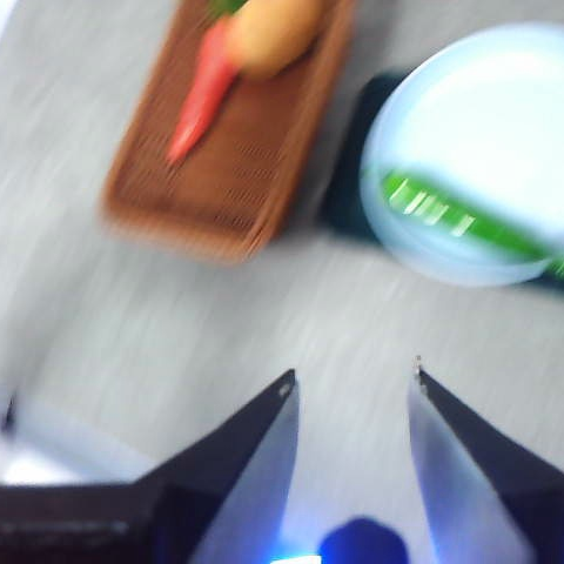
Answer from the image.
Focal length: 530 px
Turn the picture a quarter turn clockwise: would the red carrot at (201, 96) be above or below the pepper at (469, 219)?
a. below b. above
b
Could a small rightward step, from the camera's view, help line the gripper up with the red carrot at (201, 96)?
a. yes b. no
b
